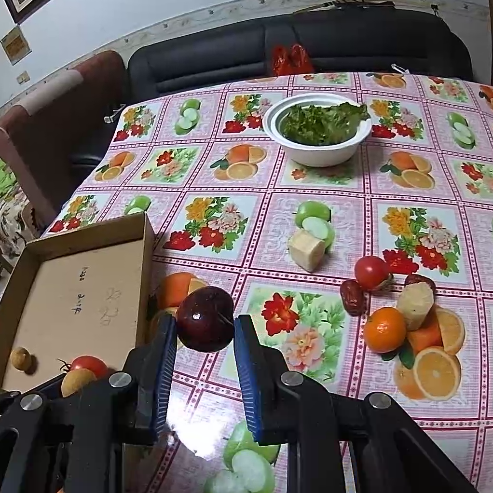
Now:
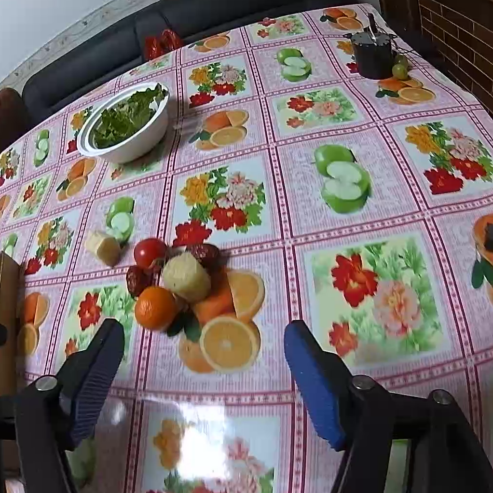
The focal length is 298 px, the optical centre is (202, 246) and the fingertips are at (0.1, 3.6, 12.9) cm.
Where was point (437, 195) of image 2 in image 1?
out of view
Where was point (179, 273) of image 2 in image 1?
[417, 301]
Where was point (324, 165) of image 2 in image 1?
out of view
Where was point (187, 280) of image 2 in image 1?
[425, 309]
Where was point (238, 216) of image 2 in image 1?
[439, 259]
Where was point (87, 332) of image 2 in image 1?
[277, 338]
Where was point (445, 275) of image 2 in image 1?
out of view
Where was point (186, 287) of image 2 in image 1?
[421, 315]
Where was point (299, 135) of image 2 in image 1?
[479, 202]
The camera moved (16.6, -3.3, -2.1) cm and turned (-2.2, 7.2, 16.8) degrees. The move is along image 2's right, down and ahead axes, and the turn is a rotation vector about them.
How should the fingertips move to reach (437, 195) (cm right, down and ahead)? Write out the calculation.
Same point in image 1: out of view, so can't triangulate
Depth ~ 19.3 cm
Right of the camera ~ 20.0 cm
Down from the camera ~ -4.4 cm
From the fingertips = (right, down, depth) - fingertips = (20.0, -4.4, 19.3) - (0.1, 3.6, 12.9) = (19.9, -8.0, 6.4) cm
Would the fingertips close on that exact spot? no
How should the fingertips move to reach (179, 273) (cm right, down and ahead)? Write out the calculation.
Same point in image 1: (417, 301)
Lens distortion: too large to triangulate
Depth ~ 22.6 cm
Right of the camera = (x - centre x) * depth / focal length = (179 - 202) * 22.6 / 298 = -1.7 cm
Down from the camera = (y - centre y) * depth / focal length = (273 - 246) * 22.6 / 298 = 2.0 cm
From the fingertips = (right, down, depth) - fingertips = (-1.7, 2.0, 22.6) - (0.1, 3.6, 12.9) = (-1.8, -1.6, 9.7) cm
Would the fingertips close on that exact spot? no
